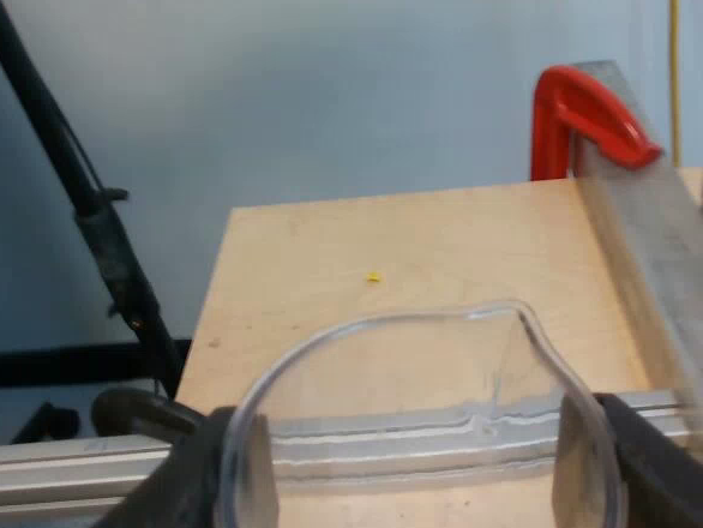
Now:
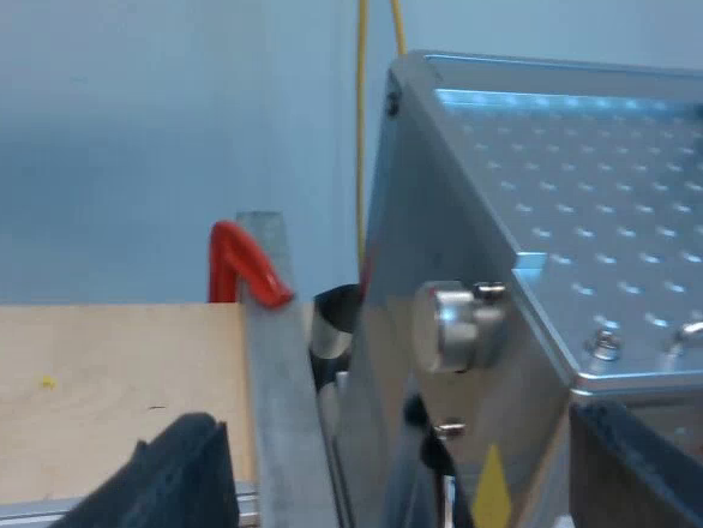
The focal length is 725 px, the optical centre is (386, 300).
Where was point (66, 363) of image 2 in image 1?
[388, 257]
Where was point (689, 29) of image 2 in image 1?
out of view
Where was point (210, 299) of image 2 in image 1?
[532, 176]
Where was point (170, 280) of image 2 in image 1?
hidden
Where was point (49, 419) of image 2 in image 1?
[383, 320]
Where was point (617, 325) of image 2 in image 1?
out of view
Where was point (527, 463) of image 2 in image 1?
out of view
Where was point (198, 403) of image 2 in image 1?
[554, 297]
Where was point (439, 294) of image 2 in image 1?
out of view
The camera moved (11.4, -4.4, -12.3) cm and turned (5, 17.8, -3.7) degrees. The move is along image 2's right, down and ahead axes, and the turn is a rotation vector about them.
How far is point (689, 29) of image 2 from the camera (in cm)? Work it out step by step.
Match in image 1: out of view, so can't triangulate
Depth ≈ 125.1 cm
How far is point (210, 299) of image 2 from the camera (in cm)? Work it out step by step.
Match in image 1: (532, 176)
Lens distortion: small
With the camera's turn undone = (532, 176) rotated by (-5, -17.8, 3.7) degrees = (310, 244)
Parallax in x = 310 - 210 = 100 px
Pixels from centre = 310 - 386 = -76 px
Depth = (focal length · move right - pixels from centre · move ahead) / parallax = (725 · 11.4 - (-76) · (-12.3)) / 100 = (8265 - 934.8) / 100 = 7330.2 / 100 = 73.3 cm
